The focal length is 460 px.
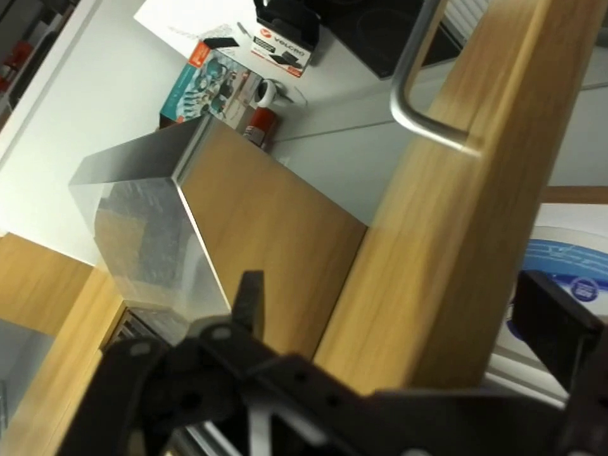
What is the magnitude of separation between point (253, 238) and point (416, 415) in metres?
0.391

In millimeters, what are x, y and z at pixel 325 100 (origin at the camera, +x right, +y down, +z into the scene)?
(68, -403, 1468)

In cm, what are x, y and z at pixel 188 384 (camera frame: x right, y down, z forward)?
(-2.8, 3.8, 11.2)

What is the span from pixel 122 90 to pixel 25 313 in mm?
1404

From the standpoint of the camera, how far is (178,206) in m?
0.455

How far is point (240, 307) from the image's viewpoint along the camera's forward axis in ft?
0.426

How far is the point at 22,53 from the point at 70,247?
2.963 m

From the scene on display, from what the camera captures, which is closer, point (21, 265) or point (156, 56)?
point (156, 56)

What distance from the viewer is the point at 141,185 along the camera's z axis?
1.742 feet

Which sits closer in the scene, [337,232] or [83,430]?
[83,430]

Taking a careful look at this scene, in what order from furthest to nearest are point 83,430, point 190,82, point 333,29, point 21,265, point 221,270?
point 21,265 > point 190,82 > point 333,29 > point 221,270 > point 83,430

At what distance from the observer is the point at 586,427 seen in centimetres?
7.7

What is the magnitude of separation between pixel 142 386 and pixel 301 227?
0.413m

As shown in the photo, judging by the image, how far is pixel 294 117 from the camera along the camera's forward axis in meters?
1.641

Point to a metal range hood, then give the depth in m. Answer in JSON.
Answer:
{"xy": [161, 247], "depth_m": 0.583}

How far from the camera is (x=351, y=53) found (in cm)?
117.8

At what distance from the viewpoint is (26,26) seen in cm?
381.9

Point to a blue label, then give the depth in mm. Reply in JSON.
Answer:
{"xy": [598, 272], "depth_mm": 465}

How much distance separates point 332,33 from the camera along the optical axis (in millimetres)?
1131
